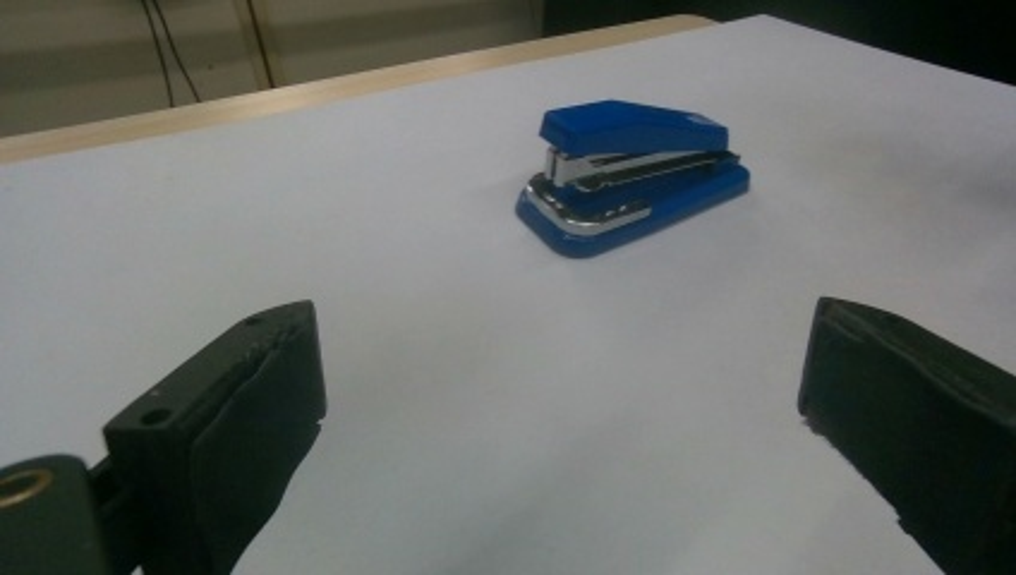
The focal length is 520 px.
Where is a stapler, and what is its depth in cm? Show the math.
Location: (643, 166)
Edges: (516, 205), (718, 124)
Apparent size = sqrt((718 - 516)^2 + (205 - 124)^2) = 218 px
Real size ≈ 11.6 cm
Distance = focal length * real size / apparent size = 520 * 11.6 / 218 = 27.7 cm
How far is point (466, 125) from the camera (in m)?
0.350
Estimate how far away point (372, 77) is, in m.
0.464
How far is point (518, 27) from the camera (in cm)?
172.8
